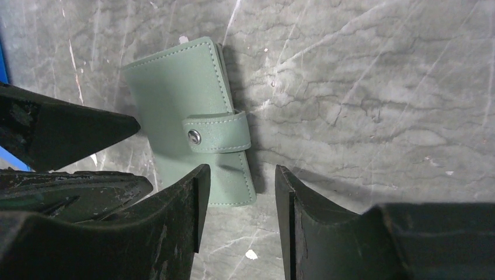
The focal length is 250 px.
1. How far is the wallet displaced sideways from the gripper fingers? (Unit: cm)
Left: 2.8 cm.
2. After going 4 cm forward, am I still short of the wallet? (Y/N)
N.
